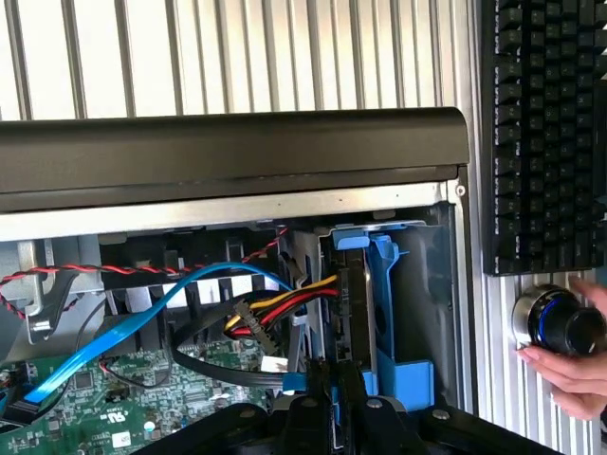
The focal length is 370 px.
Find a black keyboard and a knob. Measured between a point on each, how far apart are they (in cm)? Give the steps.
Black keyboard: pixel (544, 65), depth ≈ 34.6 cm
Knob: pixel (551, 319), depth ≈ 35.9 cm
Gap in the image plane ≈ 24.2 cm
Depth gap = 35.9 - 34.6 = 1.3 cm
Straight-line distance = √(gap in the image plane² + depth gap²) = √(24.2² + 1.3²) = 24.2 cm
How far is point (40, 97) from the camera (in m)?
0.295
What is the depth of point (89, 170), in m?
0.148
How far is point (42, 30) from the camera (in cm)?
29.3
